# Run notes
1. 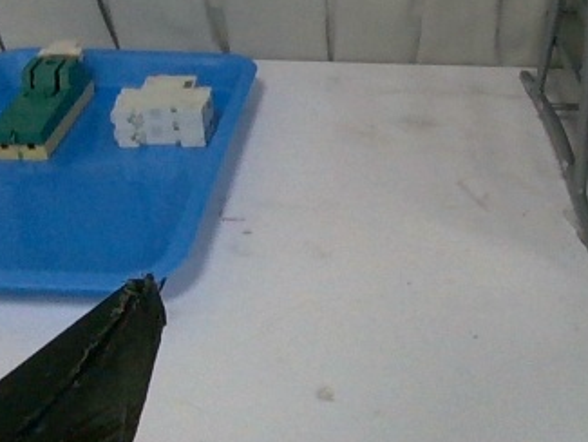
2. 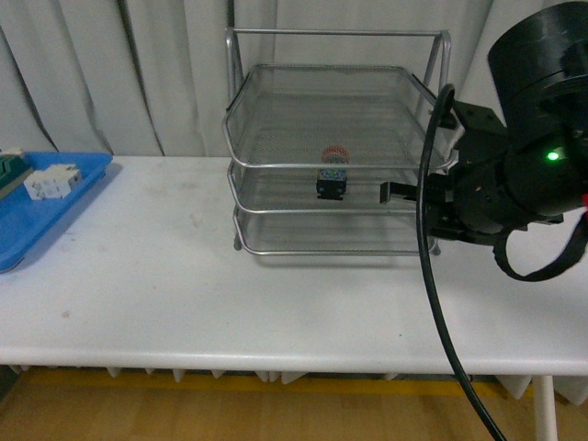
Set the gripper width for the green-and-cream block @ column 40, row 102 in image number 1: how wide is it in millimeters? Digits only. 54
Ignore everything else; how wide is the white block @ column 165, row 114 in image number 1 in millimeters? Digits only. 83
